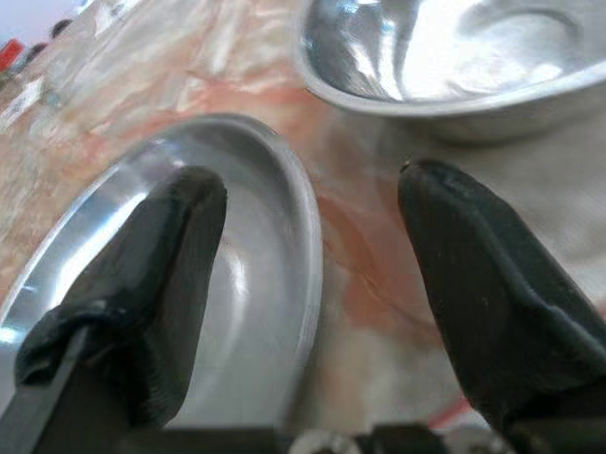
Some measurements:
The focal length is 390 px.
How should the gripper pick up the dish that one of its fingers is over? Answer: Close the fingers gently on opposite sides of its rim and keep it level as it lifts.
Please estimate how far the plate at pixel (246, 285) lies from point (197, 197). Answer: About 8.1 cm
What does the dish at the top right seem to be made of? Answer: It seems to be made of shiny metal, probably stainless steel.
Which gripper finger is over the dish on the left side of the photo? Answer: The left finger
